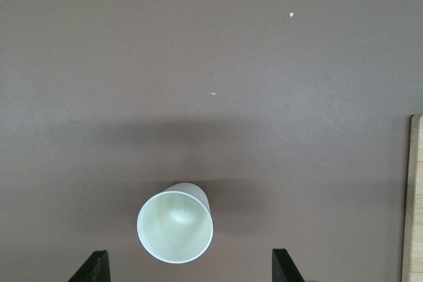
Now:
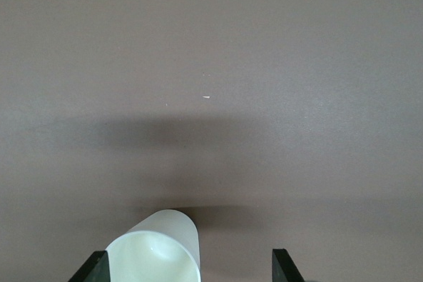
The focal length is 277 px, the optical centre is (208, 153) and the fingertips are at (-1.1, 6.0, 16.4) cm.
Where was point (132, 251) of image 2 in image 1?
[157, 213]
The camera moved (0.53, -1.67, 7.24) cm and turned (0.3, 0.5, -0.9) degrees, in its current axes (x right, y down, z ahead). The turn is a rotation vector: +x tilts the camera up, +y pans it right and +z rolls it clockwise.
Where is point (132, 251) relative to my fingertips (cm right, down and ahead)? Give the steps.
Match in image 1: (157, 213)
Lens distortion: small
Without the rotation = (157, 213) rotated by (-0.3, -0.5, 0.9) degrees = (153, 214)
Shift in y = 214 − 251 = -37 px
Pixels from centre = 214 − 153 = 61 px
Depth = (focal length × move down − pixels from centre × move ahead) / shift = (277 × (-1.67) − 61 × 7.24) / (-37) = (-462.59 − 441.64) / (-37) = -904.23 / (-37) = 24.4 cm
Right of the camera ≈ -6.8 cm
Down from the camera ≈ 8.8 cm
Offset = (right, down, depth) − fingertips = (-6.8, 8.8, 24.4) − (-1.1, 6.0, 16.4) = (-5.7, 2.8, 8.0) cm
If I closed now, would that point be between the fingertips? no
